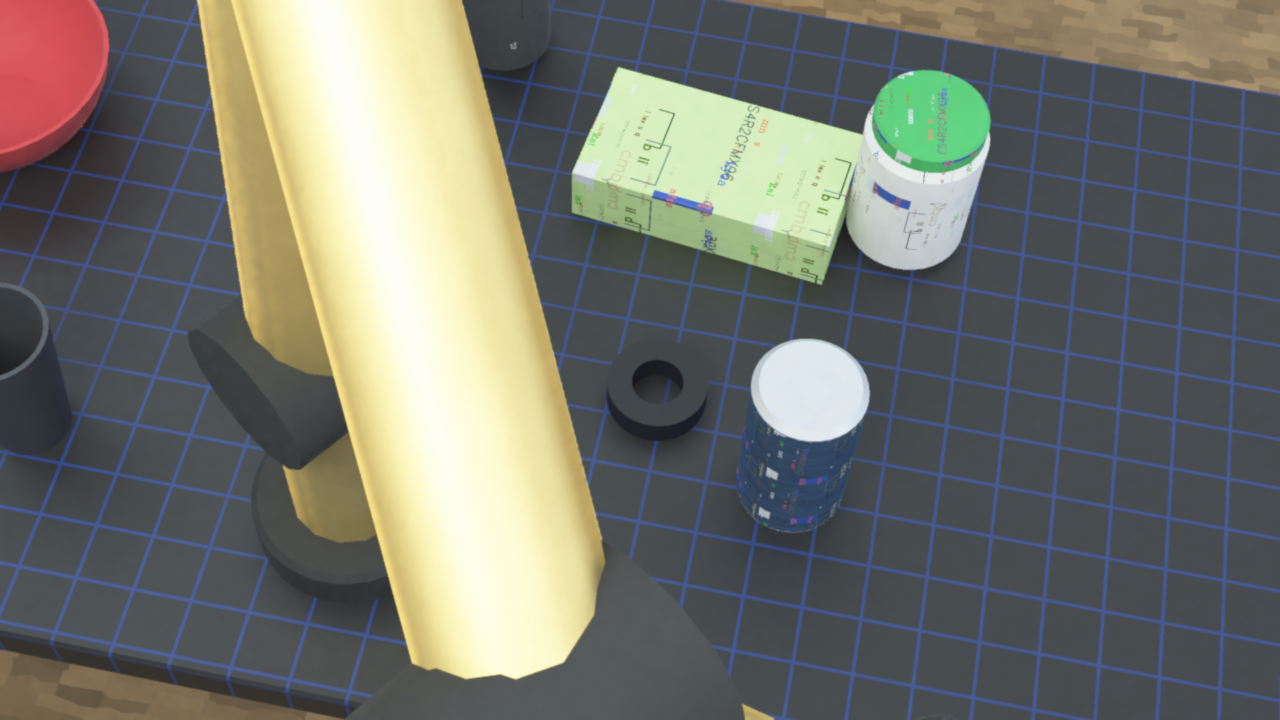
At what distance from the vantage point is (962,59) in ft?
4.354

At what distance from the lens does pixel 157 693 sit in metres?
1.738

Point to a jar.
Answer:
[918, 169]

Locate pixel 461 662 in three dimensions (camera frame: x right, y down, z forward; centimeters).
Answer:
(-5.4, 9.2, 56.9)

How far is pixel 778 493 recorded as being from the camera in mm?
1088

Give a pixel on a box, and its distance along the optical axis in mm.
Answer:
(717, 175), 1211 mm

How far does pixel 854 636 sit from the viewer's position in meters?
1.098

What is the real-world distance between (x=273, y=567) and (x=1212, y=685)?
1.807 ft

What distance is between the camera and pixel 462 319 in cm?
55.7

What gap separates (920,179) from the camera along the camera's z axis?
1.145 metres

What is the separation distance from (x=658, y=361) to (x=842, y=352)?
15.5 cm

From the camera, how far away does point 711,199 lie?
47.30 inches

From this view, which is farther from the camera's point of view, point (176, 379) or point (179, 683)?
point (176, 379)

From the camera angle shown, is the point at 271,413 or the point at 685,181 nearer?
the point at 271,413

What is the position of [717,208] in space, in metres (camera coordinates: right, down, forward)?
(0.049, -0.097, 1.198)

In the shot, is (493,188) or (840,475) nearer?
(493,188)

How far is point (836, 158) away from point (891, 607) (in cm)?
30.0

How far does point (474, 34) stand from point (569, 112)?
0.083 m

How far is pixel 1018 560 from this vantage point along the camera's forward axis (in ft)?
3.695
